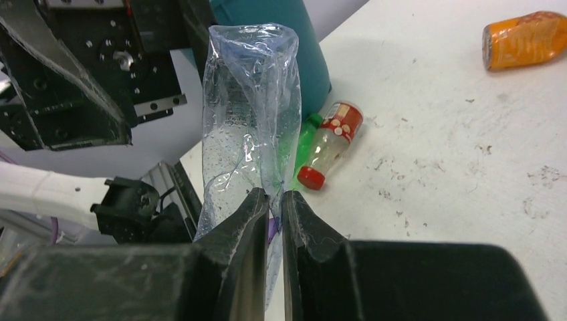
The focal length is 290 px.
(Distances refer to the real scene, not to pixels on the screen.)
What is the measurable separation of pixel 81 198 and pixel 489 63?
0.616 meters

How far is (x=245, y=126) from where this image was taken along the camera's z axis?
13.3 centimetres

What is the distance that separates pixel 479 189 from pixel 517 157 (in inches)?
2.36

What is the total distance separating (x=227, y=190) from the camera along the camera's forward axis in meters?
0.150

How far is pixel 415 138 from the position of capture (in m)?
0.421

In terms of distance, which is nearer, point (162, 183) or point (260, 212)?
point (260, 212)

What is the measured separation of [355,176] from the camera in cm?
42.9

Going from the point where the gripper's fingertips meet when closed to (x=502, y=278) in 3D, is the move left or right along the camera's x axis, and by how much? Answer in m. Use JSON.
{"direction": "right", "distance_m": 0.027}

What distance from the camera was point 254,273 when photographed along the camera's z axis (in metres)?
0.083

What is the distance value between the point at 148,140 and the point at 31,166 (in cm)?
23.4

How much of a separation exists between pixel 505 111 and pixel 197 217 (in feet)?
1.681

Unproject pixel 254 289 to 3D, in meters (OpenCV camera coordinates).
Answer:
(-0.008, 0.038, 0.084)

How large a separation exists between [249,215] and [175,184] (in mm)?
587

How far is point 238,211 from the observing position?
0.109 m

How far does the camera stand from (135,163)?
0.708 meters

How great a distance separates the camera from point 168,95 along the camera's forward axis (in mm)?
237

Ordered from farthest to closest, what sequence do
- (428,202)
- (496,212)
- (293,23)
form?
(293,23) > (428,202) > (496,212)

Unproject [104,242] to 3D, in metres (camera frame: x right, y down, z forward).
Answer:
(-0.377, 0.176, 0.613)

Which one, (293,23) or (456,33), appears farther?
(456,33)

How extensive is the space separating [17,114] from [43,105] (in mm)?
123

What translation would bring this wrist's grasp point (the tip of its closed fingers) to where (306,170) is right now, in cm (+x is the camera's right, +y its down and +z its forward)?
(4.0, -0.2, 28.0)

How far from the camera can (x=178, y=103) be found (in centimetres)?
24.3

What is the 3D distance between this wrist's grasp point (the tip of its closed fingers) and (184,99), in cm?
14.4

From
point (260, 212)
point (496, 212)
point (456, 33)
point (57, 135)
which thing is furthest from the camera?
point (456, 33)

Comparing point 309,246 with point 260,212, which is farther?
point 260,212

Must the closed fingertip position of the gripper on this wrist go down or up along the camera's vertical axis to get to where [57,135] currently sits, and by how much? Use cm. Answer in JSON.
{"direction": "up", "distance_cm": 3.3}

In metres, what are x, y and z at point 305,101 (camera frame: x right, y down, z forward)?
(0.042, -0.104, 0.517)
